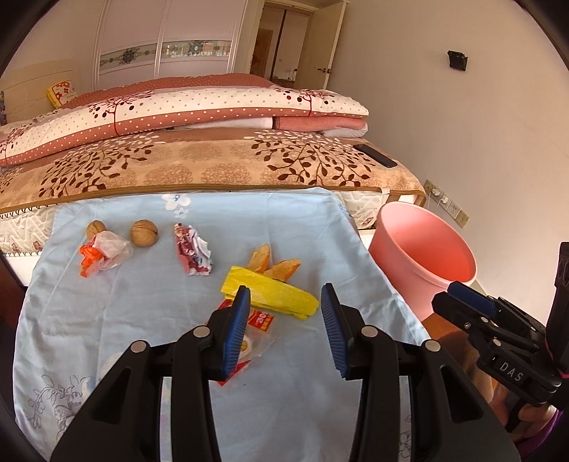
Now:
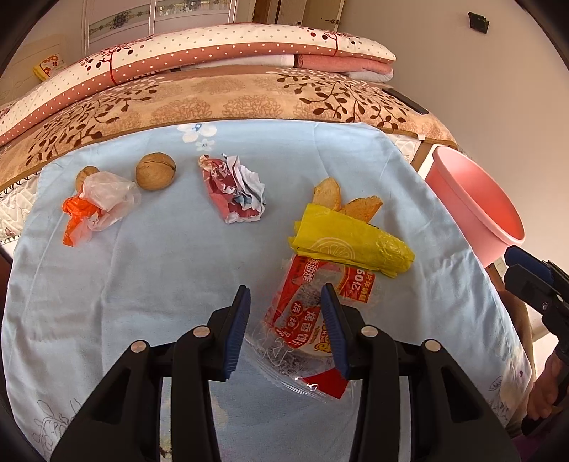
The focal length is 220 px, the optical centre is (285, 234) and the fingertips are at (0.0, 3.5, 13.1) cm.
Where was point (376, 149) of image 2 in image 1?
[320, 213]
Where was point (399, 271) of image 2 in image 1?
[308, 315]
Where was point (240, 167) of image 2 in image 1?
[196, 238]
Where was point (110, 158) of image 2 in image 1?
[111, 214]
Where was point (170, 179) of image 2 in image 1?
[153, 240]
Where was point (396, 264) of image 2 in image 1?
[300, 310]
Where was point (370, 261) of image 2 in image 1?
[280, 306]
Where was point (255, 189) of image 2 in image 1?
[205, 253]
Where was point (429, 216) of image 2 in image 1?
[356, 271]
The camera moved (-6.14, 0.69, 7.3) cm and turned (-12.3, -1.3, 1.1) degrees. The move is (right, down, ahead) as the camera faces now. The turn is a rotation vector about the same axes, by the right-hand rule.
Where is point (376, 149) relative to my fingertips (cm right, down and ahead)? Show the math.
Same point in image 1: (320, 213)
Lens distortion: too large to triangulate
Estimated depth ≈ 27.2 cm
Right of the camera ≈ 12.7 cm
Down from the camera ≈ -12.0 cm
Offset = (right, down, depth) − fingertips = (12.7, -12.0, 27.2) − (0.0, 3.5, 13.1) = (12.7, -15.5, 14.1) cm
Would the fingertips close on that exact spot? no
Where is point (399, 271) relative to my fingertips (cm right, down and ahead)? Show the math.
Same point in image 1: (308, 315)
Lens distortion: too large to triangulate
Estimated depth ≈ 15.2 cm
Right of the camera ≈ 8.9 cm
Down from the camera ≈ 2.9 cm
Offset = (right, down, depth) − fingertips = (8.9, 2.9, 15.2) − (0.0, 3.5, 13.1) = (8.9, -0.6, 2.1) cm
Would the fingertips close on that exact spot? no
